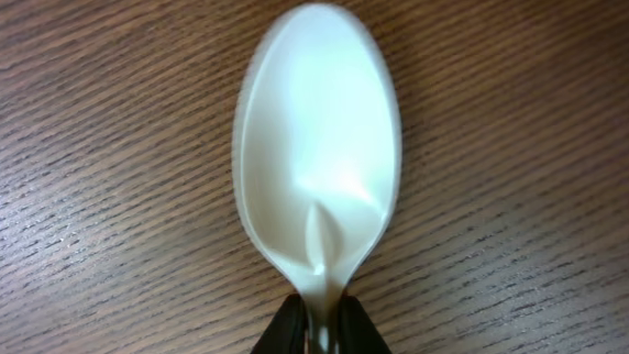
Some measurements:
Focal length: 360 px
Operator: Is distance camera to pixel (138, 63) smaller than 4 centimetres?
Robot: nope
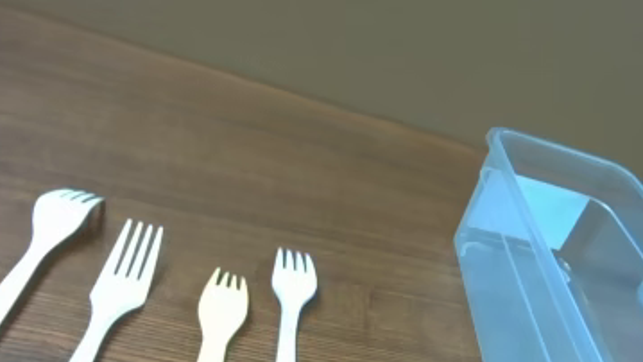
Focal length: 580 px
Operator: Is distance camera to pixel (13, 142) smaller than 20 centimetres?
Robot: nope
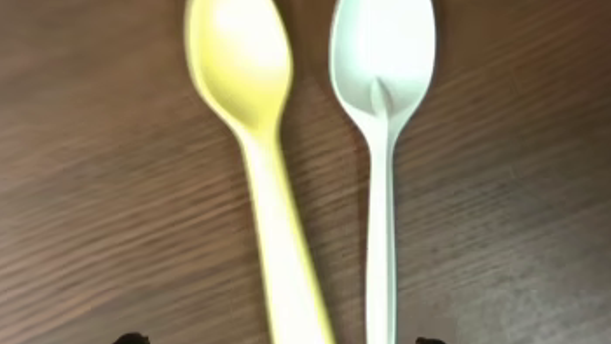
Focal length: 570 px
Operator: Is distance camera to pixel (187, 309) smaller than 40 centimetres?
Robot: yep
